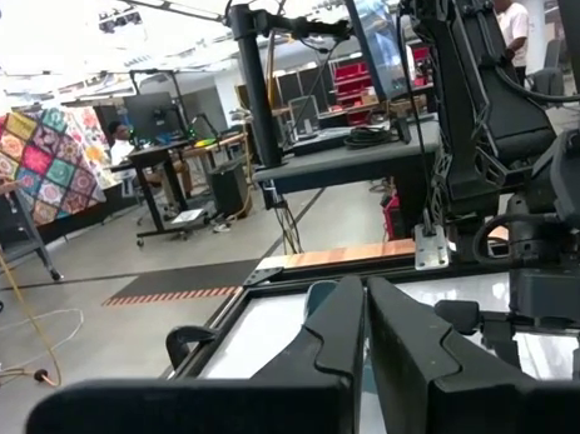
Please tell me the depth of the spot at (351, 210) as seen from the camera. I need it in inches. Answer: 147.4 in or so.
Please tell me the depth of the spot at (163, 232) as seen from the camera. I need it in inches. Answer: 170.6 in or so.
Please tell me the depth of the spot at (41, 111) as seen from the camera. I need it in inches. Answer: 209.2 in or so.
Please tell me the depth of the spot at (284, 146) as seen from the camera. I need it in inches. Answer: 45.7 in or so.
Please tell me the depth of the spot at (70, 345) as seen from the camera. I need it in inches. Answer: 103.8 in or so.
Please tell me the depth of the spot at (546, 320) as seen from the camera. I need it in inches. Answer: 11.4 in or so.
